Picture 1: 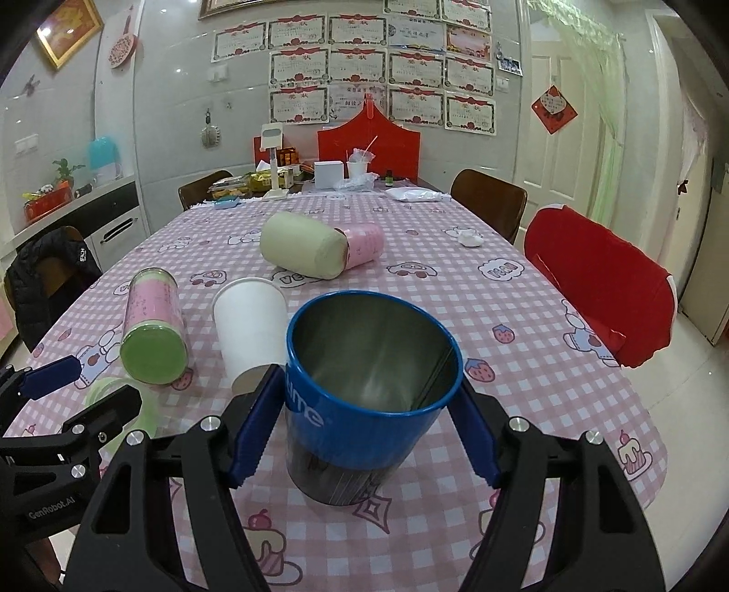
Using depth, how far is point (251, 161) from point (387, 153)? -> They're about 65.5 centimetres apart.
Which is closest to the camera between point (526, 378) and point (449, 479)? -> I'd say point (449, 479).
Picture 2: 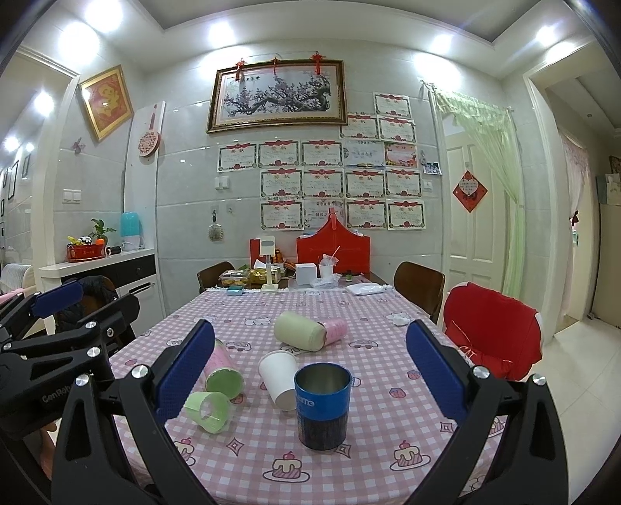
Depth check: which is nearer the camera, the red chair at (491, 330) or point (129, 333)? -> That would be the red chair at (491, 330).
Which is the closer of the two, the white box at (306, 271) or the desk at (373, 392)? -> The desk, by the look of it.
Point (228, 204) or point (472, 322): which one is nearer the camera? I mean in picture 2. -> It's point (472, 322).
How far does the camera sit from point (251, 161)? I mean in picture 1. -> Close to 115.6 centimetres.
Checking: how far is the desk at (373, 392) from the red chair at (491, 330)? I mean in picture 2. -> About 45.9 centimetres, straight-line.
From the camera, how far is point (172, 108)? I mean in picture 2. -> 139.8 centimetres, roughly.
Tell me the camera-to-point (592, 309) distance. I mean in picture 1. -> Around 43.0 centimetres.
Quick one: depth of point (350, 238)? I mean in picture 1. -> The depth is 35.3 centimetres.
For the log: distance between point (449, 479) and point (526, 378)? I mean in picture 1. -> Roughly 12.4 centimetres.
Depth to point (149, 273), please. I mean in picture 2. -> 143.3 centimetres from the camera.
